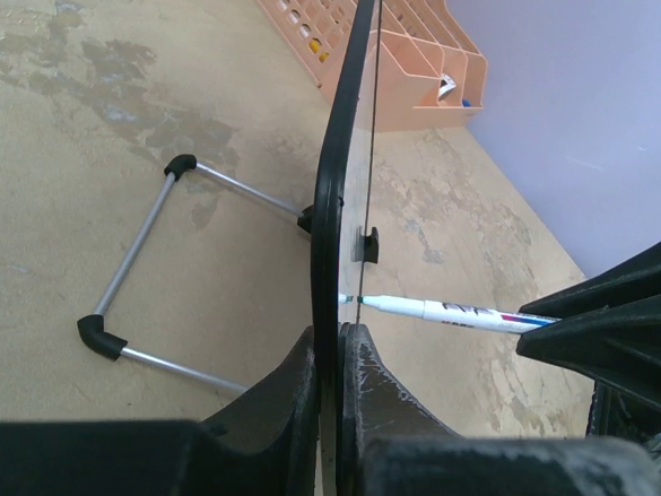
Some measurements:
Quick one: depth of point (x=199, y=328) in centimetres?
28.5 centimetres
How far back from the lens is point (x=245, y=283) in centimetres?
32.4 centimetres
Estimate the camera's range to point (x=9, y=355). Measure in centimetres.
22.1 centimetres
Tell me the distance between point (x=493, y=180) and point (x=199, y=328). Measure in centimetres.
55.9 centimetres
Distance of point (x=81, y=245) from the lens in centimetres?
27.0 centimetres
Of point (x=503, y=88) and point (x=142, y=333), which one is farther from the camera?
point (x=503, y=88)
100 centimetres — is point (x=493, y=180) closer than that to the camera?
yes
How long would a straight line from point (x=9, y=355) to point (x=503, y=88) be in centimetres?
75.0 centimetres
